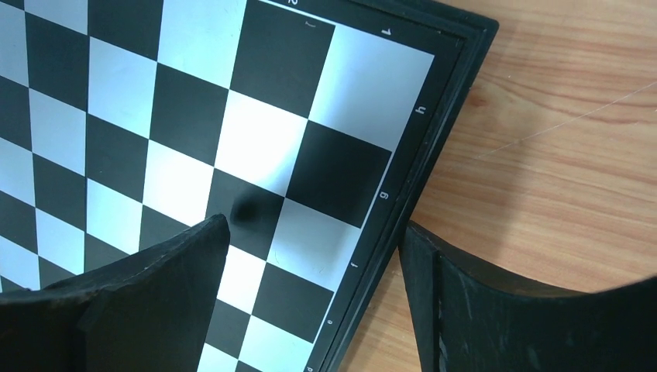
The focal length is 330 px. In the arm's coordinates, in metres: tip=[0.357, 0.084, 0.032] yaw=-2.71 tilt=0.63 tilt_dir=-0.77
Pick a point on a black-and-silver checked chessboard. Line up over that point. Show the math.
Black-and-silver checked chessboard: pixel (190, 108)
Where the gripper would land: (314, 221)
Error right in the image ≈ -0.057 m
Error up in the image ≈ 0.051 m
Image right, in the arm's axes = (cos(yaw), sin(yaw)) = (cos(-2.71), sin(-2.71)) = (-0.908, -0.418)
Image up, in the arm's axes = (-sin(yaw), cos(yaw)) = (0.418, -0.908)
Move = error right × image right + error up × image up = -0.057 × (-0.908, -0.418) + 0.051 × (0.418, -0.908) = (0.073, -0.022) m
New position = tip + move = (0.357, 0.084) + (0.073, -0.022) = (0.430, 0.062) m
Length of the move = √(0.073² + (-0.022)²) = 0.076 m
Lined up before moving (within 0.02 m)? 0.076 ≥ 0.02, so no
